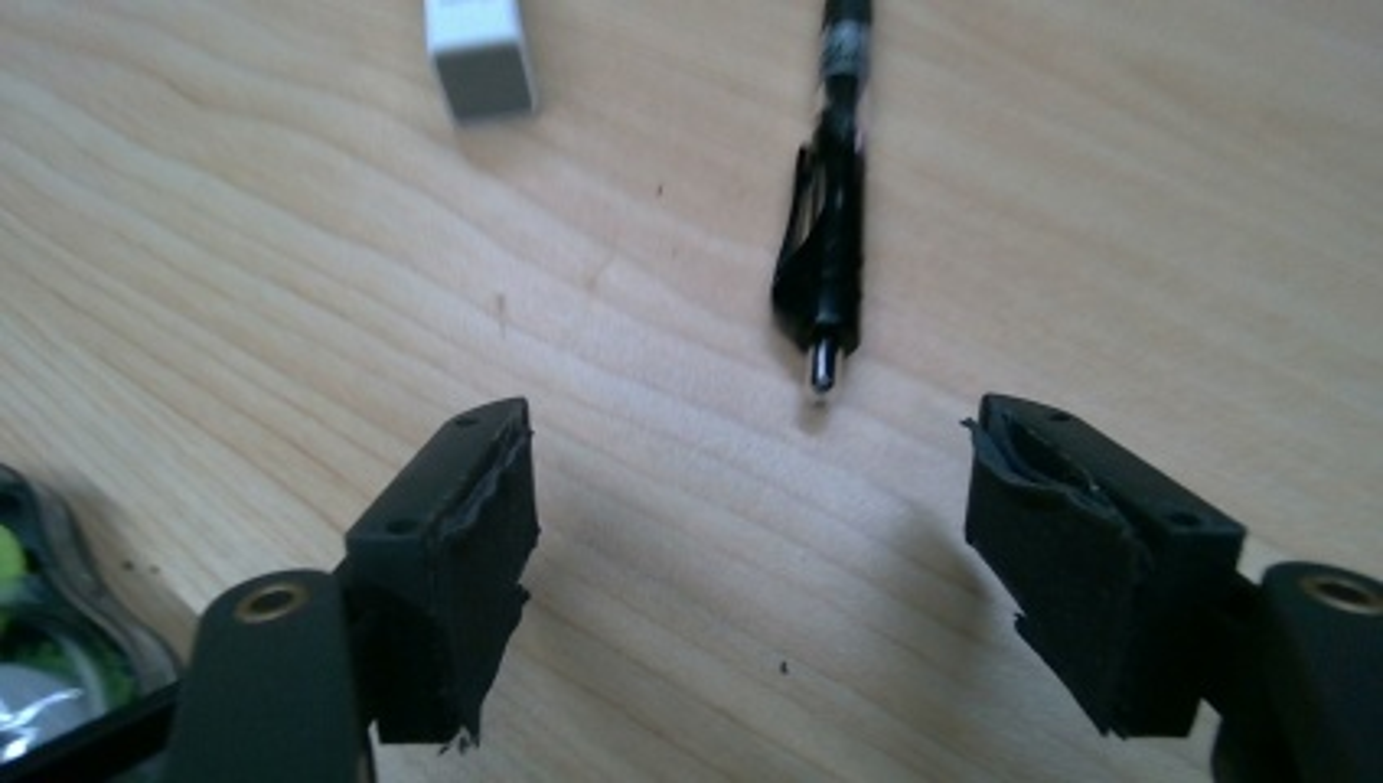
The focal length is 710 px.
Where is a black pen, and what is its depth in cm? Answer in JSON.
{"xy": [833, 246], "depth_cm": 12.8}
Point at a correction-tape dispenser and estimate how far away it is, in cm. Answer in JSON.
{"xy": [47, 654], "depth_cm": 9.0}
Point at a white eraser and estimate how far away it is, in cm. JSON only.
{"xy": [477, 53], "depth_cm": 14.2}
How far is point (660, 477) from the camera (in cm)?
11.6
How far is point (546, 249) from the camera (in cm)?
14.0
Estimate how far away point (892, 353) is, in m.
0.128
